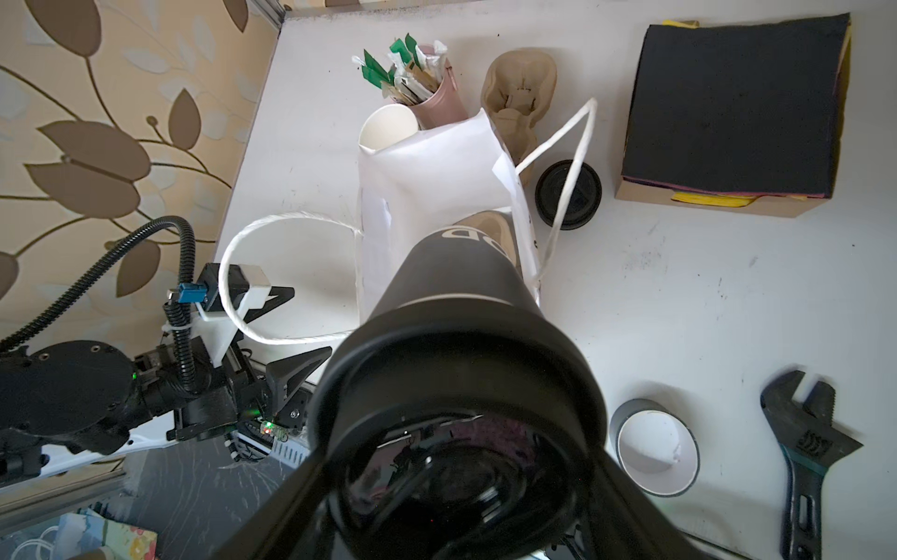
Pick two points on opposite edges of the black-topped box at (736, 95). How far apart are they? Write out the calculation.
Real size ≈ 20.7 cm
Edge pixels: (725, 207), (744, 25)
Apparent size = √((744 − 725)² + (207 − 25)²) = 183 px
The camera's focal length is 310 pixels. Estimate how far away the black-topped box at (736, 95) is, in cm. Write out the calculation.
Distance from the camera = focal length × real size / apparent size = 310 × 20.7 / 183 = 35.1 cm
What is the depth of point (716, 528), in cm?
36.1
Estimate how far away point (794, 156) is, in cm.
34.5
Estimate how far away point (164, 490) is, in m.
0.610
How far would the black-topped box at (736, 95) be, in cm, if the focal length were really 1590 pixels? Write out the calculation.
Distance from the camera = focal length × real size / apparent size = 1590 × 20.7 / 183 = 179.9 cm
